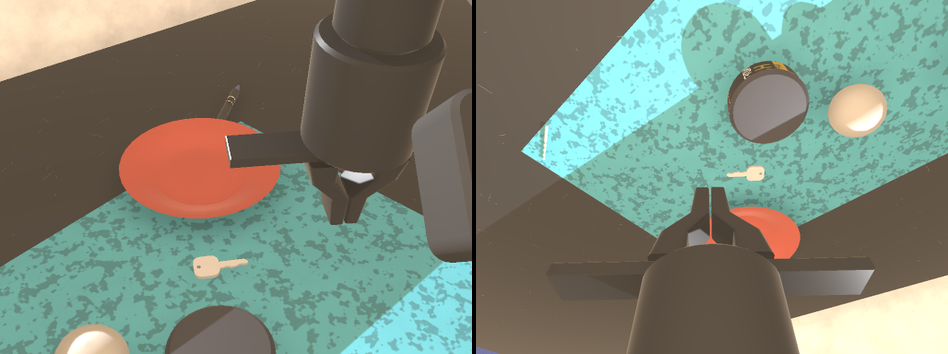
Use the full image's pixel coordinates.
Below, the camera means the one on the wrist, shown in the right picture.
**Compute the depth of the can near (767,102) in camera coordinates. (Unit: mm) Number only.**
276

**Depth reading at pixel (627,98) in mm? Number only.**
306

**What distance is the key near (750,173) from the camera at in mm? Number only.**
374

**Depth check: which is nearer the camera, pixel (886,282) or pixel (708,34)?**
pixel (708,34)

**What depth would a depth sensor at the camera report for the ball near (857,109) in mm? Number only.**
266

